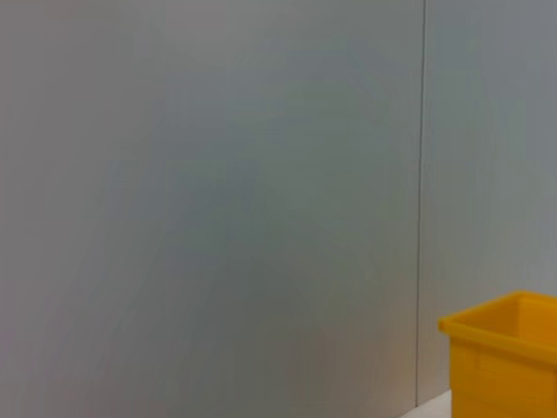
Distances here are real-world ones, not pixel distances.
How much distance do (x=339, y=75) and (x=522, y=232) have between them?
38.2 cm

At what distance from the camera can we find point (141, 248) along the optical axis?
0.369m

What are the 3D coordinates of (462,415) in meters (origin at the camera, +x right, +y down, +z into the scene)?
(0.151, 0.170, 0.476)

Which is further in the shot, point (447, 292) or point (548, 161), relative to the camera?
point (548, 161)

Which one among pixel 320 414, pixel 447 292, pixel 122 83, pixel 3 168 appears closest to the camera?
pixel 3 168

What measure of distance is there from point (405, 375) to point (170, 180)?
0.329 m

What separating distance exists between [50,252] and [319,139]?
22.5cm

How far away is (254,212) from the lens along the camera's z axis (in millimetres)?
425

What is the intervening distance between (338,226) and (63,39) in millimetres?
261

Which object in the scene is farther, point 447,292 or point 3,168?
point 447,292

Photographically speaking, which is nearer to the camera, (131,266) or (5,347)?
(5,347)

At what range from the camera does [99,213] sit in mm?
348

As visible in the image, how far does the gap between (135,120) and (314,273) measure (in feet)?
0.645

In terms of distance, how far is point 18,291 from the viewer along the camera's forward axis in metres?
0.322

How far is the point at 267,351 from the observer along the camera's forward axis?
1.461ft

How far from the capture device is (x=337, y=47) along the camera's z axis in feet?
1.536

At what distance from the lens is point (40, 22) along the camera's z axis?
1.034ft

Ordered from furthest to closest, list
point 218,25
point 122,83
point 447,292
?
point 447,292 > point 218,25 > point 122,83

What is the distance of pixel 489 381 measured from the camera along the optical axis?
1.479ft

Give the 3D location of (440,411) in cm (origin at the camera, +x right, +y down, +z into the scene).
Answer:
(16.1, 20.2, 57.5)

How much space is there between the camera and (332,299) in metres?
0.489

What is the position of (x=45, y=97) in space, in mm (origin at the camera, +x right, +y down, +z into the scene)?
(-129, -62, 321)

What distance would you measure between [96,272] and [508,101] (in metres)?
0.522
